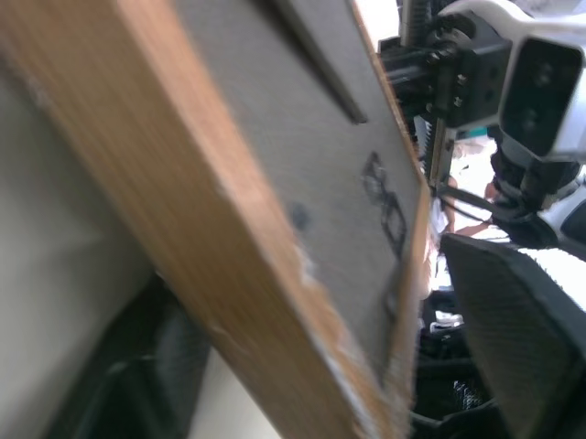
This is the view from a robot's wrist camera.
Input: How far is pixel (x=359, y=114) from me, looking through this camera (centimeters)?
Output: 11.7 centimeters.
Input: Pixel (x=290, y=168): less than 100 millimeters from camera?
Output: Yes.
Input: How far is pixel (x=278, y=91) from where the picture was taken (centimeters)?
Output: 7.8 centimeters.
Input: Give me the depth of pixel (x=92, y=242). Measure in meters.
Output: 0.066 meters.
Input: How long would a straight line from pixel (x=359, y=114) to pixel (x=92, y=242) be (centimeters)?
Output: 8.6 centimeters.
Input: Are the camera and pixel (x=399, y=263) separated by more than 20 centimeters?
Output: No.
